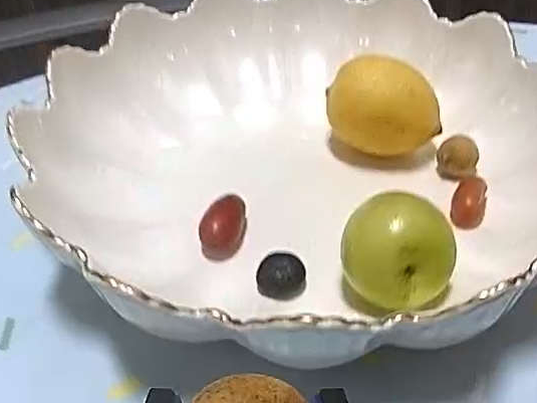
- A curtain is raised over the photo from its bottom edge. Which of the green apple located at (399, 249) or the small brown fruit located at (455, 159) gets covered first?
= the green apple
- Suppose two copies of the lemon located at (382, 109) slid sideways at the same speed in opposite directions. Which way, right or left, is the one that exits the photo last going?
= left
- To remove the small brown fruit located at (455, 159) from the shot by discarding one half, left or right, which half goes?
= right
- If you swept your eyes down from the top edge of the picture, which of the lemon located at (382, 109) or the green apple located at (399, 249) would you come to first?
= the lemon
- Sweeping your eyes across from the right edge, would the green apple located at (399, 249) be seen after or before the midpoint?
= before
- To slide the green apple located at (399, 249) toward the centre of the photo, which side of it should I push, left or right?
= right
